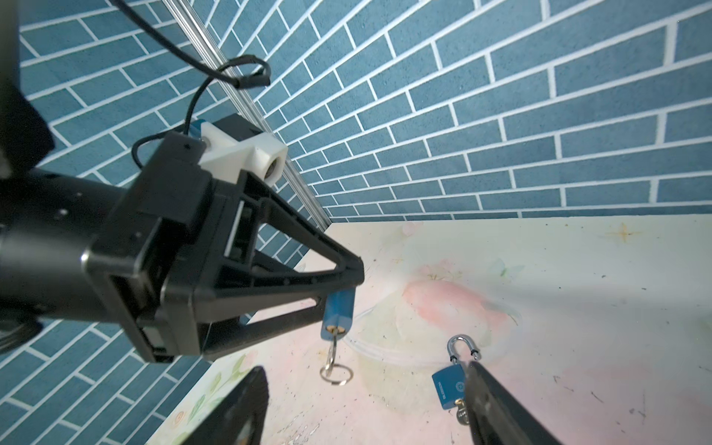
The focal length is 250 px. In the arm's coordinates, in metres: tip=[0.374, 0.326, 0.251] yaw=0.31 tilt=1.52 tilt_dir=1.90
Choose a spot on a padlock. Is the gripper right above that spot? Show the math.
Padlock: at (448, 379)
Going straight down, the gripper lands: below the image
Offset right in the image ≈ 0.003 m
Offset up in the image ≈ 0.118 m
Image right, in the arm's axes = (cos(yaw), sin(yaw)) = (cos(0.31), sin(0.31)) = (0.952, 0.305)
Image up, in the arm's axes = (-sin(yaw), cos(yaw)) = (-0.305, 0.952)
Move = offset right × image right + offset up × image up = 0.003 × (0.952, 0.305) + 0.118 × (-0.305, 0.952) = (-0.033, 0.113) m
New position = tip + move = (0.374, 0.326) + (-0.033, 0.113) = (0.341, 0.439) m
Length of the move = √((-0.033)² + 0.113²) = 0.118 m
Lined up (within 0.02 m)? 0.118 ≥ 0.02, so no
